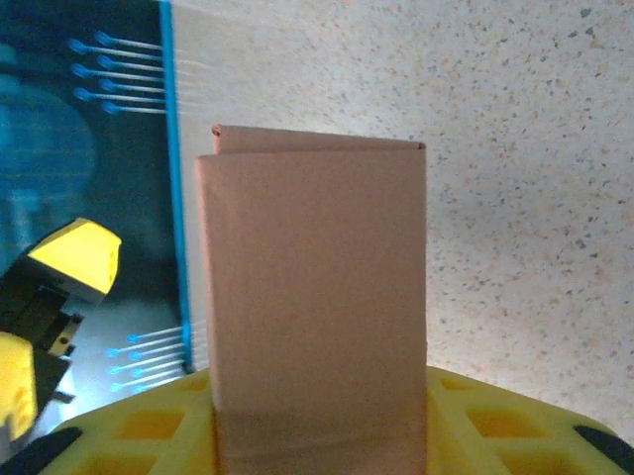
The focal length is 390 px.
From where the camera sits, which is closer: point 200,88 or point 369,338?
point 369,338

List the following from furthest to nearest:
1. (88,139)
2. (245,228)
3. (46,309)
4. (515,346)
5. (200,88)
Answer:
(88,139), (200,88), (46,309), (515,346), (245,228)

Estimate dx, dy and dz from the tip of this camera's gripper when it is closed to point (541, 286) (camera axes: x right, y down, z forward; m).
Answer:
(0.117, -0.011, 0.111)

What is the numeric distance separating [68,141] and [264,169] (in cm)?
72.0

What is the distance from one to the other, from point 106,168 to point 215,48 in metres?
0.324

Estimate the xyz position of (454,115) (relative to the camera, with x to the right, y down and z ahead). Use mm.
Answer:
(82, -76, 234)

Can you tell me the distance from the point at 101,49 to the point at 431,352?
0.709 metres

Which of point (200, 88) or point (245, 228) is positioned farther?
point (200, 88)

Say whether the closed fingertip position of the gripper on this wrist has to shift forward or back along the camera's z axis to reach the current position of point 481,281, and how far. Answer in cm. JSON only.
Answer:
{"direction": "forward", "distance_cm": 13.9}

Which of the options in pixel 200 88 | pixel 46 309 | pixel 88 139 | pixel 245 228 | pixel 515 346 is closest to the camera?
pixel 245 228

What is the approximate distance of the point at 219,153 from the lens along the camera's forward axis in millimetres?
67

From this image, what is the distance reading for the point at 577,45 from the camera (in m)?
0.178

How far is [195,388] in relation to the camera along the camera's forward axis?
7.9 cm

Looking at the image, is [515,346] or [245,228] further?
[515,346]

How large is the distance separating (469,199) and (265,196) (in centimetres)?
19.3

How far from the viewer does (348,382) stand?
73mm

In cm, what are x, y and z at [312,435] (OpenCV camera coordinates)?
(-0.1, 3.7, 7.3)

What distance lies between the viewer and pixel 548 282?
7.90 inches

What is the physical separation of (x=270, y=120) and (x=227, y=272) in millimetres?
366

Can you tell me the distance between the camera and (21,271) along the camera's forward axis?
0.274 m

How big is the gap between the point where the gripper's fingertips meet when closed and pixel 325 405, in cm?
2.0

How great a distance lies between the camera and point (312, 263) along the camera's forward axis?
2.76 inches

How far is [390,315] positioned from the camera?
0.073 m

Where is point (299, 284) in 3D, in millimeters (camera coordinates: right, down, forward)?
(-3, 8, 70)

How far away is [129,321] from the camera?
74.2cm

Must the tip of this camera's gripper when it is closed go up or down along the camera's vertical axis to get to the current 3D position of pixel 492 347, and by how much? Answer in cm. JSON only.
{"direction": "down", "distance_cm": 2.9}

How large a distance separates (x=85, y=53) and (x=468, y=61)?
66.1 cm
